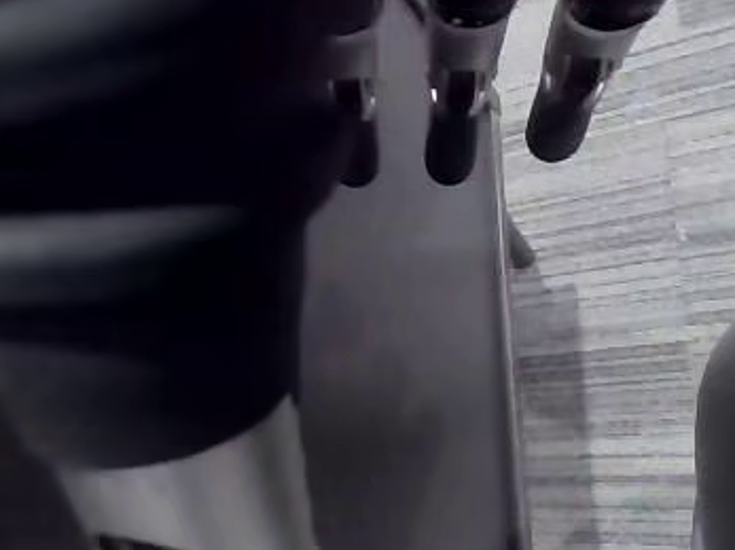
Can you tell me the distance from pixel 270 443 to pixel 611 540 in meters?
0.589

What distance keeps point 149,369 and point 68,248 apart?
0.042ft

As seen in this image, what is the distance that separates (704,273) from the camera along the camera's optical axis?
22.45 inches

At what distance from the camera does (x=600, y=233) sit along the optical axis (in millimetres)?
620

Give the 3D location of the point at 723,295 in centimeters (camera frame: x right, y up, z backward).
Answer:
(30.8, -1.8, -56.1)

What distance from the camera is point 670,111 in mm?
613

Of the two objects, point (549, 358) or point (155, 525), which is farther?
point (549, 358)

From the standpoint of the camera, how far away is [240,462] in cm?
6.4

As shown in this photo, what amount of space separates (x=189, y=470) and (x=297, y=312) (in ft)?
0.063

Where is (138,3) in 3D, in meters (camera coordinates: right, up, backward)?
(-0.016, 0.019, -0.046)

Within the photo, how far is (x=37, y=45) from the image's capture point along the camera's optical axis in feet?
0.146

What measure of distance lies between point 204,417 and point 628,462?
588mm

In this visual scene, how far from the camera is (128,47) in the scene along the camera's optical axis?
46mm

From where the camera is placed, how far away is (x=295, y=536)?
0.238 ft

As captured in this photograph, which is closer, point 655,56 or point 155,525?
point 155,525

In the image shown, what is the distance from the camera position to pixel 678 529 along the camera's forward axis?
0.539m

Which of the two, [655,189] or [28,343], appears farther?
[655,189]

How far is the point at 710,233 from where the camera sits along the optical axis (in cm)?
57.5

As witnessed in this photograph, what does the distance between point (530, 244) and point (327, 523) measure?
49.7 centimetres

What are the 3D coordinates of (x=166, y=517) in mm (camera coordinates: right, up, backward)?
(-19, -23, -59)

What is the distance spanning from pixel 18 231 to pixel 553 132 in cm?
14.1
